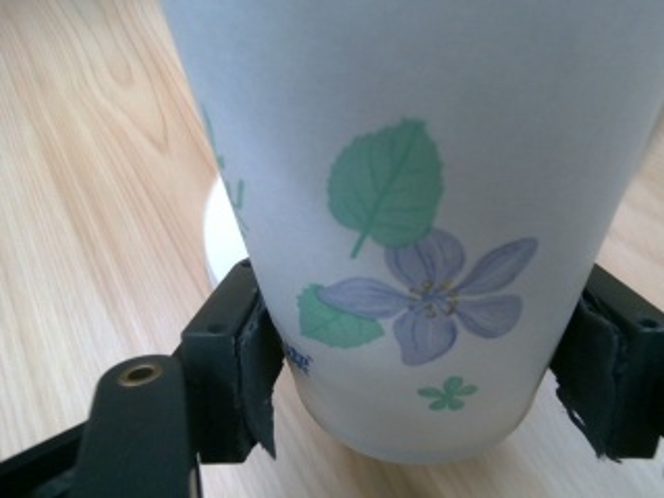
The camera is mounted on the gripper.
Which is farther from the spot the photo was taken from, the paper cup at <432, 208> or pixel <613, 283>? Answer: pixel <613, 283>
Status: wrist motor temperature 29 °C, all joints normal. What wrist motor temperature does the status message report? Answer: The wrist motor temperature is reported as 29 °C.
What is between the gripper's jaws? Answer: A white paper cup with a printed floral design is between the jaws.
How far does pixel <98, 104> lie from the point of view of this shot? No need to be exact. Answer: approx. 207 mm
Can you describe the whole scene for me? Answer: A pale paper cup printed with a purple flower and green leaves fills much of the view, with a black gripper jaw on each side of it. Behind and below it is a light wood-grain surface. Part of a white rounded object shows behind the cup on the left.
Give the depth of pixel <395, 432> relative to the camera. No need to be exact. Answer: approx. 75 mm
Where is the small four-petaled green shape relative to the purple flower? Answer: The small green shape is below the purple flower.
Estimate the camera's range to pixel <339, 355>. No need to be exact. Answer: approx. 66 mm
